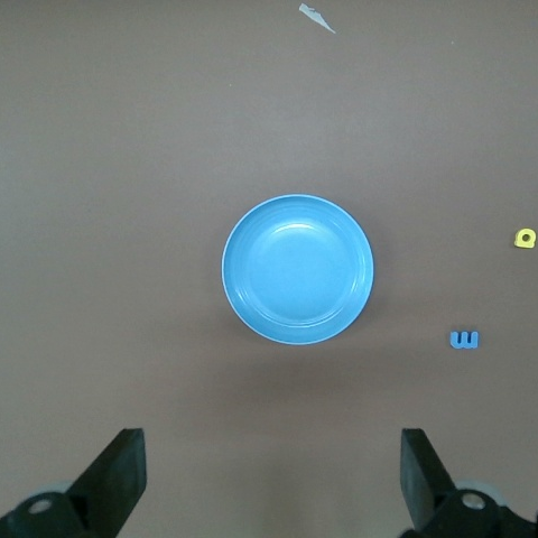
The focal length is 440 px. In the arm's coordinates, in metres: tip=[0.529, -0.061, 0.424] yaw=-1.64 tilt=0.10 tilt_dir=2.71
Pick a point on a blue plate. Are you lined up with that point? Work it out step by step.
Blue plate: pixel (298, 269)
Spot straight below the gripper: (304, 264)
Offset right in the image ≈ -0.009 m
Offset up in the image ≈ -0.007 m
Image right, in the arm's axes = (cos(yaw), sin(yaw)) = (cos(-1.64), sin(-1.64)) = (-0.069, -0.998)
Image up, in the arm's axes = (-sin(yaw), cos(yaw)) = (0.998, -0.069)
Move = offset right × image right + offset up × image up = -0.009 × (-0.069, -0.998) + (-0.007) × (0.998, -0.069) = (-0.006, 0.009) m
Target = tip + move = (0.529, -0.061) + (-0.006, 0.009) = (0.523, -0.052) m
Length of the move = √((-0.006)² + 0.009²) = 0.011 m
Lined up (within 0.02 m)? 0.011 < 0.02, so yes
